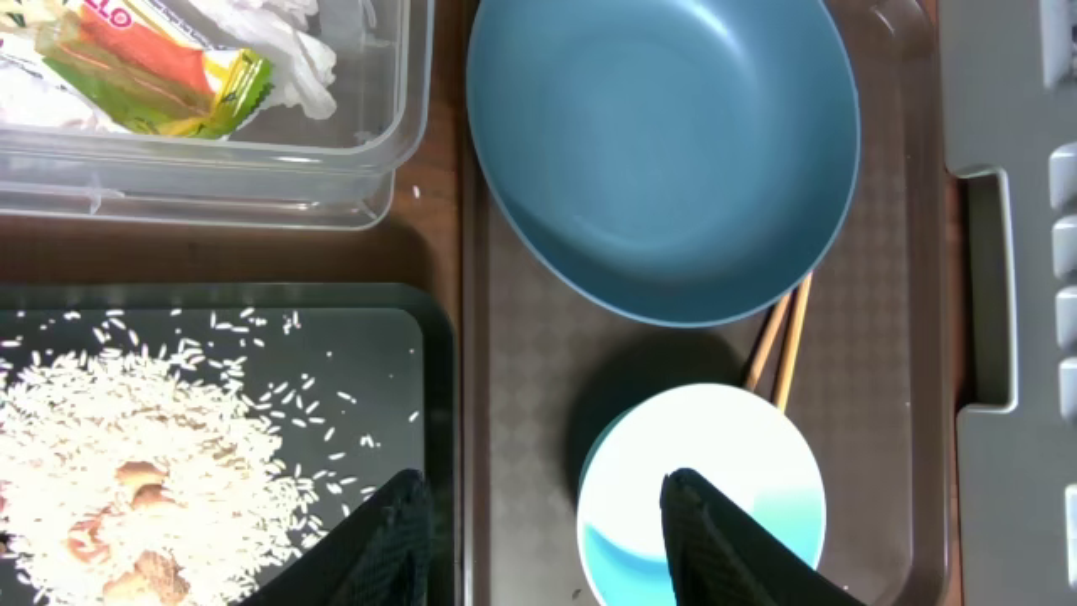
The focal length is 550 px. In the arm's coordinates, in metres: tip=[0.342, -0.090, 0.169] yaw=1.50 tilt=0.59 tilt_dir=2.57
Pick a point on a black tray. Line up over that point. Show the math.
Black tray: at (435, 364)
Where the gripper would land: (431, 392)
Offset right in the image ≈ 0.002 m
Offset up in the image ≈ 0.013 m
Image right, in the arm's axes = (cos(yaw), sin(yaw)) = (cos(1.50), sin(1.50)) = (0.071, 0.997)
Image up, in the arm's axes = (-sin(yaw), cos(yaw)) = (-0.997, 0.071)
Move = offset right · image right + offset up · image up = 0.002 · (0.071, 0.997) + 0.013 · (-0.997, 0.071) = (-0.013, 0.003) m
Target = tip + move = (0.342, -0.090) + (-0.013, 0.003) = (0.329, -0.087) m
Length of the move = √((-0.013)² + 0.003²) = 0.013 m
Lined up before the move (within 0.02 m)? 0.013 < 0.02, so yes
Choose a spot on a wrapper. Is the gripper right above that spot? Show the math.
Wrapper: at (152, 68)
Where the gripper would land: (431, 392)
Offset right in the image ≈ -0.098 m
Offset up in the image ≈ 0.114 m
Image right, in the arm's axes = (cos(yaw), sin(yaw)) = (cos(1.50), sin(1.50)) = (0.071, 0.997)
Image up, in the arm's axes = (-sin(yaw), cos(yaw)) = (-0.997, 0.071)
Move = offset right · image right + offset up · image up = -0.098 · (0.071, 0.997) + 0.114 · (-0.997, 0.071) = (-0.121, -0.090) m
Target = tip + move = (0.342, -0.090) + (-0.121, -0.090) = (0.221, -0.180) m
Length of the move = √((-0.121)² + (-0.090)²) = 0.151 m
Lined up (within 0.02 m)? 0.151 ≥ 0.02, so no
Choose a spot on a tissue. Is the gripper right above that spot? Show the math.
Tissue: at (276, 34)
Where the gripper would land: (431, 392)
Offset right in the image ≈ -0.064 m
Offset up in the image ≈ 0.137 m
Image right, in the arm's axes = (cos(yaw), sin(yaw)) = (cos(1.50), sin(1.50)) = (0.071, 0.997)
Image up, in the arm's axes = (-sin(yaw), cos(yaw)) = (-0.997, 0.071)
Move = offset right · image right + offset up · image up = -0.064 · (0.071, 0.997) + 0.137 · (-0.997, 0.071) = (-0.141, -0.054) m
Target = tip + move = (0.342, -0.090) + (-0.141, -0.054) = (0.201, -0.144) m
Length of the move = √((-0.141)² + (-0.054)²) = 0.151 m
Lined up (within 0.02 m)? 0.151 ≥ 0.02, so no
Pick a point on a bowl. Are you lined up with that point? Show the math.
Bowl: at (707, 433)
Where the gripper would land: (431, 392)
Offset right in the image ≈ 0.142 m
Offset up in the image ≈ -0.024 m
Image right, in the arm's axes = (cos(yaw), sin(yaw)) = (cos(1.50), sin(1.50)) = (0.071, 0.997)
Image up, in the arm's axes = (-sin(yaw), cos(yaw)) = (-0.997, 0.071)
Move = offset right · image right + offset up · image up = 0.142 · (0.071, 0.997) + (-0.024) · (-0.997, 0.071) = (0.034, 0.140) m
Target = tip + move = (0.342, -0.090) + (0.034, 0.140) = (0.376, 0.050) m
Length of the move = √(0.034² + 0.140²) = 0.144 m
Lined up (within 0.02 m)? 0.144 ≥ 0.02, so no
